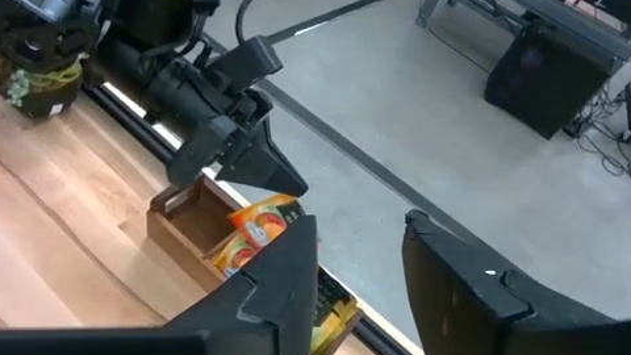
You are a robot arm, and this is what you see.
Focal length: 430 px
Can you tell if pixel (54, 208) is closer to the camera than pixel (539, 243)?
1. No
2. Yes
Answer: 2
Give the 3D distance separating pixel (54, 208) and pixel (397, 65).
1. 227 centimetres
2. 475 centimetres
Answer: 1
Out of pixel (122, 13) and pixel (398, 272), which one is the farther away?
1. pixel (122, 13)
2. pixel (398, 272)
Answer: 2
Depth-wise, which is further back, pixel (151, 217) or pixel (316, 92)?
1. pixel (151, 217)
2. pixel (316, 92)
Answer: 2
